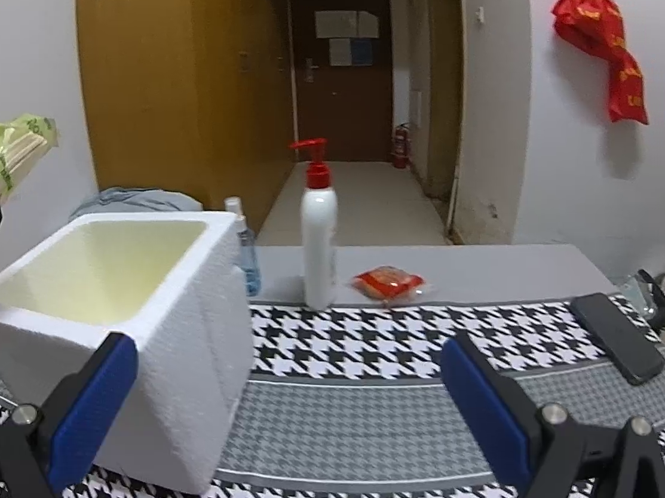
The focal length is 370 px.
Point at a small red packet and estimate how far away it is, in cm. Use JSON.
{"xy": [385, 283], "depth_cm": 44.2}
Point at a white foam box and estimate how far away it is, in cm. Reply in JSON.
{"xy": [169, 310], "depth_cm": 18.4}
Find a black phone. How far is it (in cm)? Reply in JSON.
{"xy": [591, 313], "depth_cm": 34.1}
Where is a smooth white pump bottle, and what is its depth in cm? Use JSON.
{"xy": [318, 203], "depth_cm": 39.2}
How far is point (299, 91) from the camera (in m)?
3.701
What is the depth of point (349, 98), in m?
3.651
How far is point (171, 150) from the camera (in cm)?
147.4
